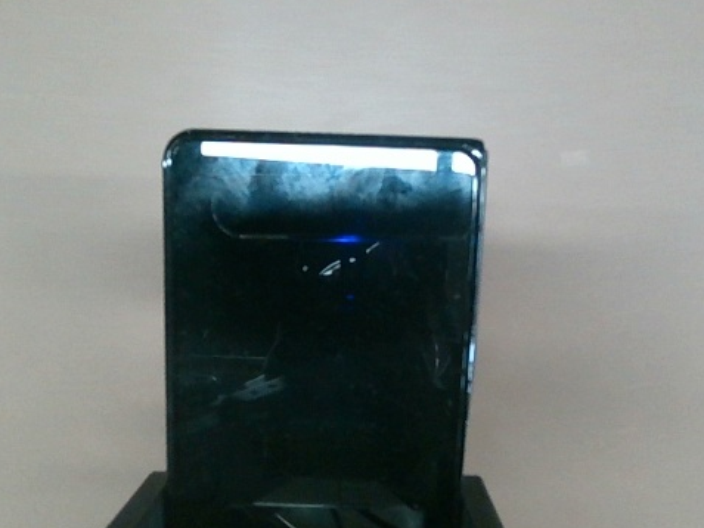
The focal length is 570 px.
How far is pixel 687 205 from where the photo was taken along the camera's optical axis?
8.79 inches

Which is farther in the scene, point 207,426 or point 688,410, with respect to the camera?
point 688,410

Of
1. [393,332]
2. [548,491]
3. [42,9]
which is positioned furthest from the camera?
[548,491]

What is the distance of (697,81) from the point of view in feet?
0.712

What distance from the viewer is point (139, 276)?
0.231 m

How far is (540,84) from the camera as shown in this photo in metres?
0.218

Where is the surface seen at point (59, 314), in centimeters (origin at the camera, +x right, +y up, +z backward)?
(-12.0, -2.1, -23.4)

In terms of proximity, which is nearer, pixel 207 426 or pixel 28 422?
pixel 207 426

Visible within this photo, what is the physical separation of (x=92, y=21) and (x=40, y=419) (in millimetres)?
163

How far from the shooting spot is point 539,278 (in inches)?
8.97

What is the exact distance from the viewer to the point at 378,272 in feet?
0.407

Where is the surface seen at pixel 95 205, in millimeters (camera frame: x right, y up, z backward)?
(-102, 23, -228)

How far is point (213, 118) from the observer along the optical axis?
22.2cm

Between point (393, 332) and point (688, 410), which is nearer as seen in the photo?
point (393, 332)

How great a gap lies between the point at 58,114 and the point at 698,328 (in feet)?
0.883

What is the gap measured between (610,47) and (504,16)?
0.042 m

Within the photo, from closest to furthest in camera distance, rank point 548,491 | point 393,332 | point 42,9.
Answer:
point 393,332 < point 42,9 < point 548,491

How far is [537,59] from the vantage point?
21.7cm

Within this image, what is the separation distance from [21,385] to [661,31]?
291mm

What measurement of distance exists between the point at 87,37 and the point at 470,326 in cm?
18.5

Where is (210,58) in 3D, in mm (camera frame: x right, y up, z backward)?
(-54, 78, -219)

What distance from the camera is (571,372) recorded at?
23.3 cm

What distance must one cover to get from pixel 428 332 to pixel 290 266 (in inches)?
1.33
